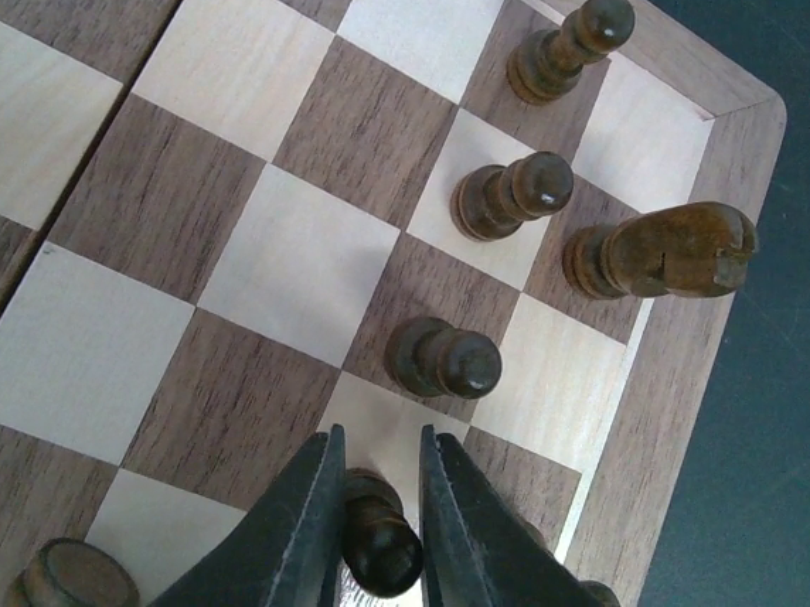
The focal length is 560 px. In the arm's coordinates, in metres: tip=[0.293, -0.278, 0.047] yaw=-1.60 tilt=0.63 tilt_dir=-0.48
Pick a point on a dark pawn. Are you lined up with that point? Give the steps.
Dark pawn: pixel (545, 62)
Going straight down, the gripper lands at: (363, 447)
Offset right in the image ≈ 0.035 m
Offset up in the image ≈ 0.079 m
Image right, in the arm's axes = (cos(yaw), sin(yaw)) = (cos(-1.60), sin(-1.60)) = (-0.029, -1.000)
Image up, in the arm's axes = (-sin(yaw), cos(yaw)) = (1.000, -0.029)
Move = offset right · image right + offset up · image up = 0.035 · (-0.029, -1.000) + 0.079 · (1.000, -0.029) = (0.078, -0.037) m
Goal = tip + move = (0.293, -0.278) + (0.078, -0.037) = (0.371, -0.315) m
Distance to move = √(0.078² + (-0.037)²) = 0.086 m
Lined up (within 0.02 m)? 0.086 ≥ 0.02, so no
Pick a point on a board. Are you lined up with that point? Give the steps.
Board: pixel (203, 136)
Going straight down, the gripper lands at: (363, 447)
Offset right in the image ≈ -0.033 m
Offset up in the image ≈ 0.059 m
Image right, in the arm's axes = (cos(yaw), sin(yaw)) = (cos(-1.60), sin(-1.60)) = (-0.029, -1.000)
Image up, in the arm's axes = (-sin(yaw), cos(yaw)) = (1.000, -0.029)
Move = offset right · image right + offset up · image up = -0.033 · (-0.029, -1.000) + 0.059 · (1.000, -0.029) = (0.060, 0.031) m
Goal = tip + move = (0.293, -0.278) + (0.060, 0.031) = (0.353, -0.247) m
Distance to move = √(0.060² + 0.031²) = 0.068 m
Lined up (within 0.02 m)? 0.068 ≥ 0.02, so no
